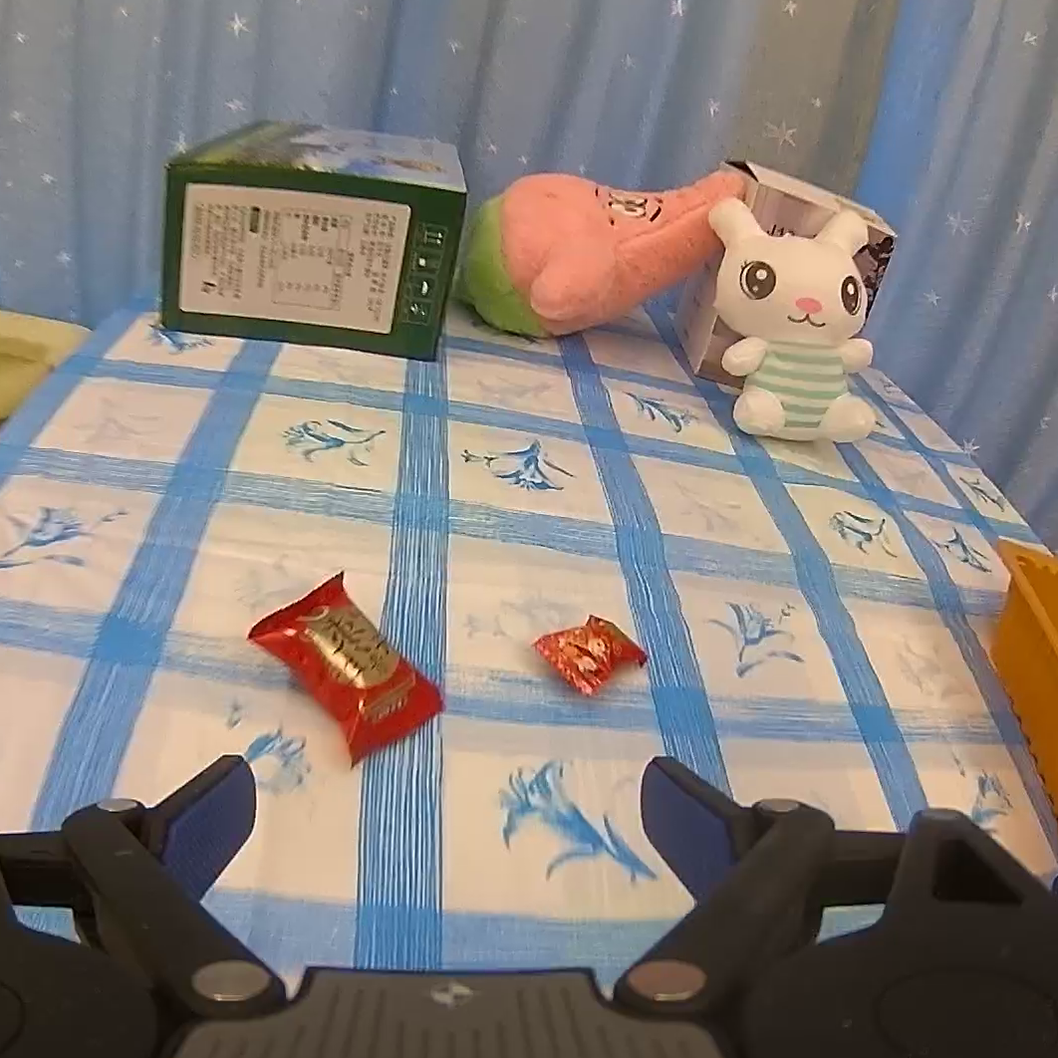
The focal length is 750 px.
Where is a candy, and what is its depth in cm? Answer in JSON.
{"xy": [378, 696], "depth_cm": 26.7}
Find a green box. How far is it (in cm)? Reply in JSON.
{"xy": [300, 233], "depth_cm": 45.1}
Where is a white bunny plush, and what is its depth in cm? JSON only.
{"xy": [793, 292], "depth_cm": 47.0}
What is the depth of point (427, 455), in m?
0.422
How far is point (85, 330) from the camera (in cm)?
91.4
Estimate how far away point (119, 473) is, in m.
0.363
